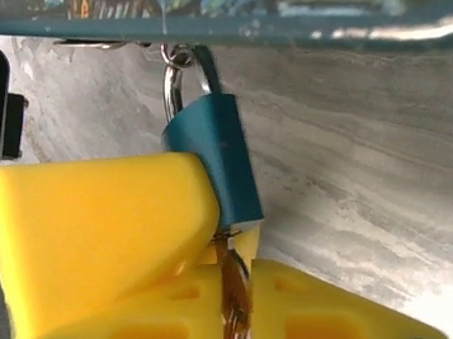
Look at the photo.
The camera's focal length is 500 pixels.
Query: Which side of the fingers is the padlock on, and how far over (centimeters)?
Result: Left: 0.6 centimeters
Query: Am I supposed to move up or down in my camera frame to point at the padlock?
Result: Up
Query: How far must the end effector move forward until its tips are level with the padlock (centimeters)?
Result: Around 0.9 centimeters
